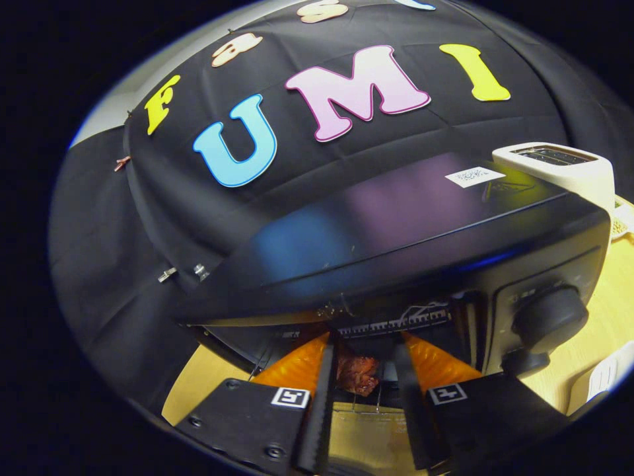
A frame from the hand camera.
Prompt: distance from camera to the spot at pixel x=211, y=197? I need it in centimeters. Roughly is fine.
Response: 73 cm

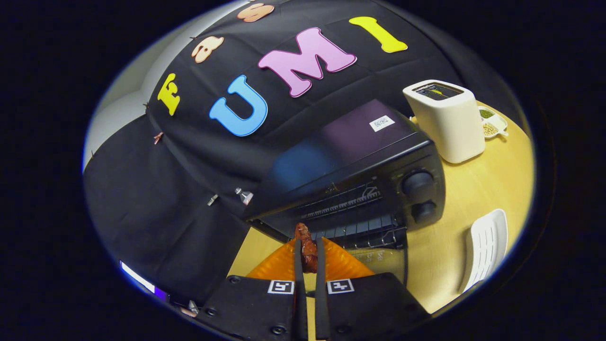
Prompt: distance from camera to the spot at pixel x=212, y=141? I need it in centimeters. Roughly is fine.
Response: 78 cm

